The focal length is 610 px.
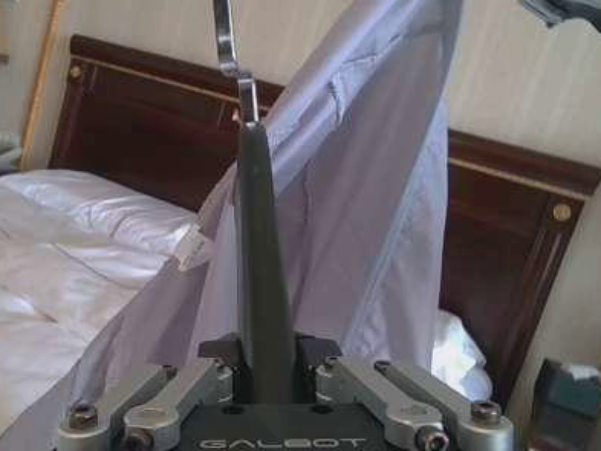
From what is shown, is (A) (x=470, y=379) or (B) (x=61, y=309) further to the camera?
(A) (x=470, y=379)

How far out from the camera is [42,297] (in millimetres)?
1134

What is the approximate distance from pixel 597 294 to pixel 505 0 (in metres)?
0.897

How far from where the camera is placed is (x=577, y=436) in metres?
1.442

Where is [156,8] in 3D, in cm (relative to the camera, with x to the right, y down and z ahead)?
(-55.9, -84.8, 228.2)

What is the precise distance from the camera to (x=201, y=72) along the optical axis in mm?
2147

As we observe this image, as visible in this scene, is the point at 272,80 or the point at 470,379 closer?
the point at 470,379

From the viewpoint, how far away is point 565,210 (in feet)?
5.755

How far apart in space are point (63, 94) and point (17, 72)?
11.95 inches

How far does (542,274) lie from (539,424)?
1.593 feet

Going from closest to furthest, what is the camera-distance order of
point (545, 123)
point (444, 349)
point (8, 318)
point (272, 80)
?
point (8, 318), point (444, 349), point (545, 123), point (272, 80)

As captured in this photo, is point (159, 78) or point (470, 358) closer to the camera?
point (470, 358)

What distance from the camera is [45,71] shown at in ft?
8.163

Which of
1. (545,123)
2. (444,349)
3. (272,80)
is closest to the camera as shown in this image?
(444,349)

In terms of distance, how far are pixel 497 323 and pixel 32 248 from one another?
132.1 centimetres

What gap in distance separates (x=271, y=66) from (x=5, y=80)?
131.9cm

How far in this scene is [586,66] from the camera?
178.8 cm

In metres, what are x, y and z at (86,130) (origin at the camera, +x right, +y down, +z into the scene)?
(-0.865, -0.384, 2.352)

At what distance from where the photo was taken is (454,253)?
6.186ft

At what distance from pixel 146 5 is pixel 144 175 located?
675mm

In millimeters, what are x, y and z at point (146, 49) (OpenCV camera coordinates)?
(-607, -694, 2306)

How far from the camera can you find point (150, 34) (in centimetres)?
229.9

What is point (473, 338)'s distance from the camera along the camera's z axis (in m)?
1.876
